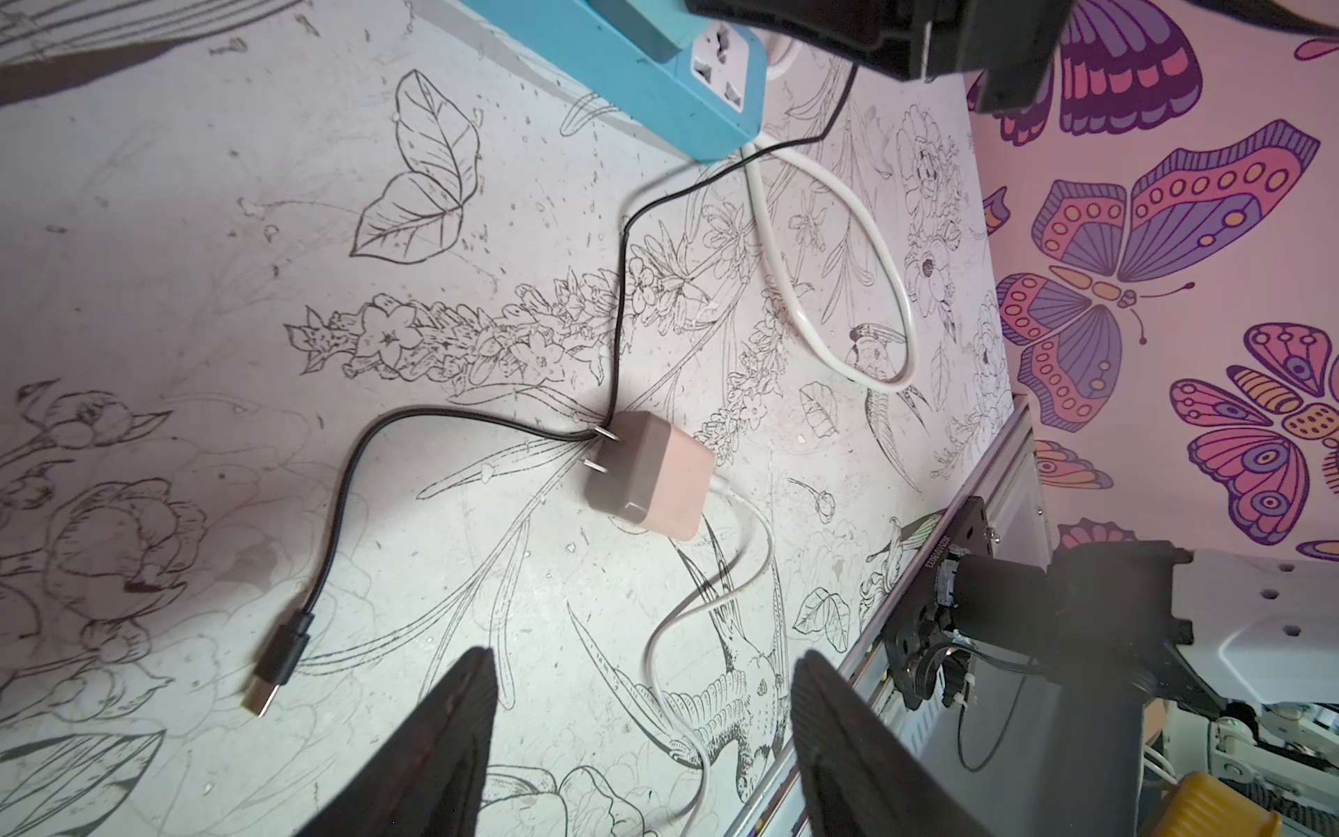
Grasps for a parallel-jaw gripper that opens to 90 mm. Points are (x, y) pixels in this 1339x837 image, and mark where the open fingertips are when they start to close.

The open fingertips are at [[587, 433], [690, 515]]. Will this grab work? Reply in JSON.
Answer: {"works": true}

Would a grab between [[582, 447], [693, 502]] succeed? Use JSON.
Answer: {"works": true}

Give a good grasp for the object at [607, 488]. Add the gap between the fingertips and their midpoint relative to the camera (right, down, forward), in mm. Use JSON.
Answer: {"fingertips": [[586, 564], [683, 402]], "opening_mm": 82, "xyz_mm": [-4, 27, 207]}

